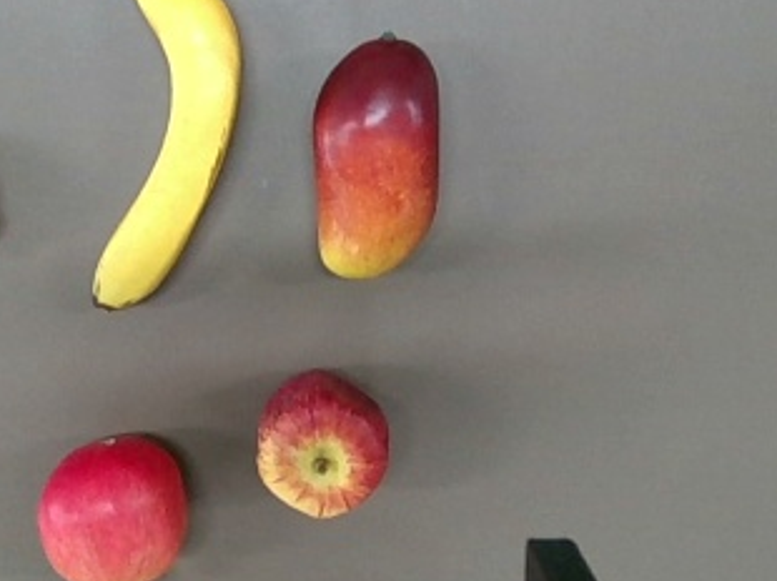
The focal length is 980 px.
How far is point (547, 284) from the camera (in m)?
0.525
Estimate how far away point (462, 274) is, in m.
0.525
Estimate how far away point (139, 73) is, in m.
0.510
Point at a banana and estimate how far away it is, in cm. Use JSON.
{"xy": [189, 18], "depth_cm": 47.8}
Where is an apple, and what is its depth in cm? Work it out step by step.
Position in the image: (324, 426)
Endpoints: (284, 501), (359, 389)
Size in the image = √((359 - 284)² + (501 - 389)²) = 135 px
Actual size ≈ 6.7 cm
Depth = focal length × actual size / size in the image = 980 × 6.7 / 135 = 48.6 cm
